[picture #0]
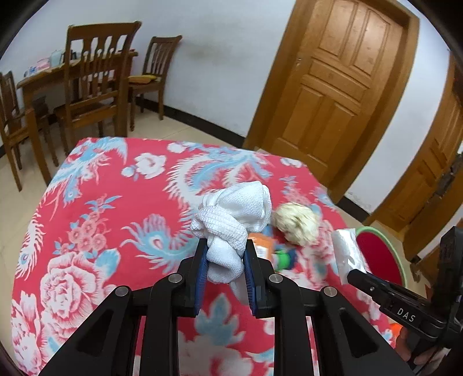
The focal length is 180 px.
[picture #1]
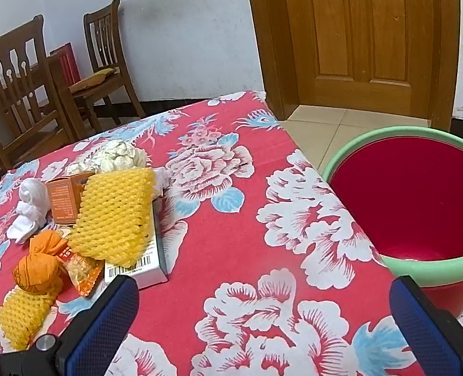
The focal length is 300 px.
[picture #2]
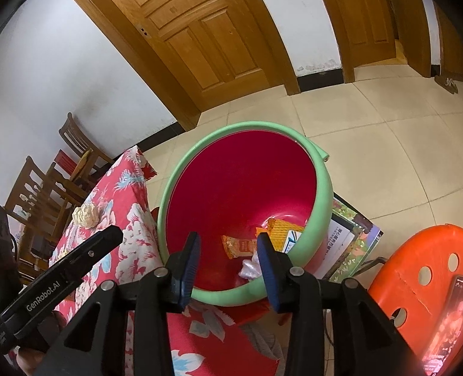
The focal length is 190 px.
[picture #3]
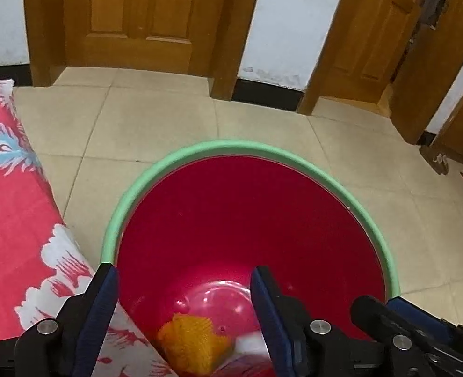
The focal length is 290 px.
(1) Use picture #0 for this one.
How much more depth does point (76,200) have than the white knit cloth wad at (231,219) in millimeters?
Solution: 84
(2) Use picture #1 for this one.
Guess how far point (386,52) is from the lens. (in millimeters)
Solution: 1271
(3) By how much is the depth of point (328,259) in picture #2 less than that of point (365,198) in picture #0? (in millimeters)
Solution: 882
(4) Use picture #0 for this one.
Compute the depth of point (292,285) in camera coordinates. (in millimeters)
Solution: 70
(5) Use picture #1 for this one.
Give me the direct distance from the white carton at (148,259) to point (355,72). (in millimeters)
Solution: 1572
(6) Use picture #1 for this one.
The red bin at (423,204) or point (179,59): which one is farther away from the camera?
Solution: point (179,59)
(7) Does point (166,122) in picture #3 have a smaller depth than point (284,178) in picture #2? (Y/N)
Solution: N
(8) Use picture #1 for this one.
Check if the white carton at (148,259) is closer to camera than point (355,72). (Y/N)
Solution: Y
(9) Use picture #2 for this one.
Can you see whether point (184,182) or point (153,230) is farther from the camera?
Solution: point (184,182)
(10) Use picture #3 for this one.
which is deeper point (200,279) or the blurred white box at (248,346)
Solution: point (200,279)
